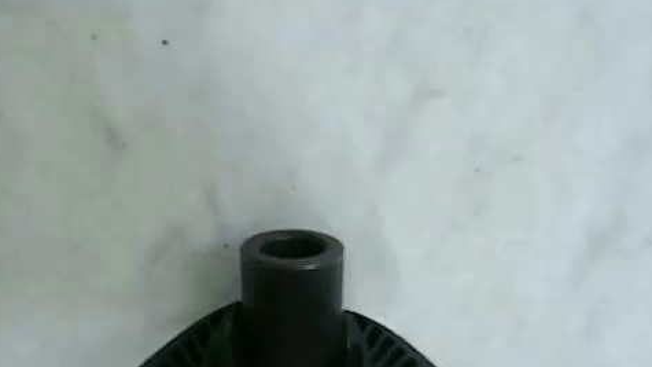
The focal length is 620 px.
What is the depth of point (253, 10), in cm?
12.7
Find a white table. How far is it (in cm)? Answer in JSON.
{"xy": [66, 72], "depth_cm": 12.9}
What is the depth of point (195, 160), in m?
0.137
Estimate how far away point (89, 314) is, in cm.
14.6
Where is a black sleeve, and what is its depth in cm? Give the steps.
Position in the image: (291, 278)
Edges: (243, 334), (345, 334)
Size in the image = 345 - 243 = 102 px
Actual size ≈ 2.1 cm
Distance from the camera = focal length · actual size / size in the image = 620 · 2.1 / 102 = 12.8 cm
